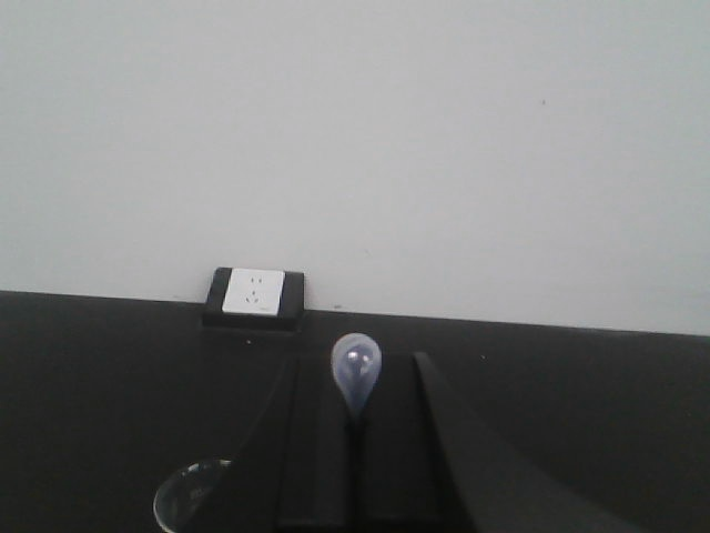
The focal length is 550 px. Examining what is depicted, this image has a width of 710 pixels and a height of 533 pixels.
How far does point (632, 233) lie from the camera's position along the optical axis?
86.5 cm

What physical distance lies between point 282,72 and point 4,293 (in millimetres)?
591

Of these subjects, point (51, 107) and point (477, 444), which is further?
point (51, 107)

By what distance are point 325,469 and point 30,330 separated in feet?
2.80

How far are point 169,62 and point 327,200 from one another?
310mm

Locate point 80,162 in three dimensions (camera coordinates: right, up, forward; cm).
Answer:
(-42.9, 13.6, 86.0)

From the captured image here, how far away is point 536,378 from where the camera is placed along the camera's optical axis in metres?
0.75

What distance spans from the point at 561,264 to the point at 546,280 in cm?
3.5

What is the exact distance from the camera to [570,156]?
83.1cm

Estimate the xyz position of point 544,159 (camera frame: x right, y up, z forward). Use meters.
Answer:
(0.288, 0.137, 0.834)

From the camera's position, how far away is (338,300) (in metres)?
0.92

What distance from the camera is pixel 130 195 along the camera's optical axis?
873 mm

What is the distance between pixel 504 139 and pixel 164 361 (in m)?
0.58

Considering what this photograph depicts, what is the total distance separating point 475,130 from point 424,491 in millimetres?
795

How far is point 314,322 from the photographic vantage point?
87.5 centimetres

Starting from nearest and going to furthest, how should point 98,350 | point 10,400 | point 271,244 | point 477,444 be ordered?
1. point 477,444
2. point 10,400
3. point 98,350
4. point 271,244

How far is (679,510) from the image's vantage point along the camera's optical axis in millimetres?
523

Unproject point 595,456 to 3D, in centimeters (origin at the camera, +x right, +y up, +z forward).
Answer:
(25.9, -22.4, 59.3)

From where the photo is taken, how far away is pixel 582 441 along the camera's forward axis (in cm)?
61.8

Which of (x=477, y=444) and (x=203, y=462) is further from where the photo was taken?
(x=203, y=462)

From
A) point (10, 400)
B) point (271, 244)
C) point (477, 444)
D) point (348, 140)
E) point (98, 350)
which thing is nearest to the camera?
point (477, 444)

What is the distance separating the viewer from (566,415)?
66.4 cm
